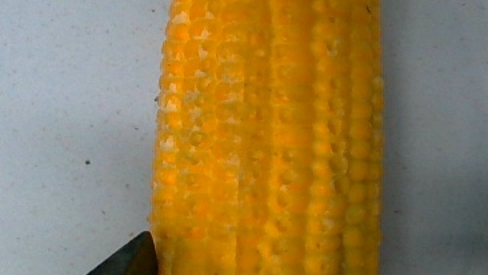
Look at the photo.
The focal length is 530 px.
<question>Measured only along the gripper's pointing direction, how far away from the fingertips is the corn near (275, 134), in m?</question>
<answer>0.007 m</answer>
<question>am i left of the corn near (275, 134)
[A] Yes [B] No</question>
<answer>[B] No</answer>
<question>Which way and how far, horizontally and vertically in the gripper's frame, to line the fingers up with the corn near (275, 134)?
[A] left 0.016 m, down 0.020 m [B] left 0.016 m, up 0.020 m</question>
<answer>[B] left 0.016 m, up 0.020 m</answer>
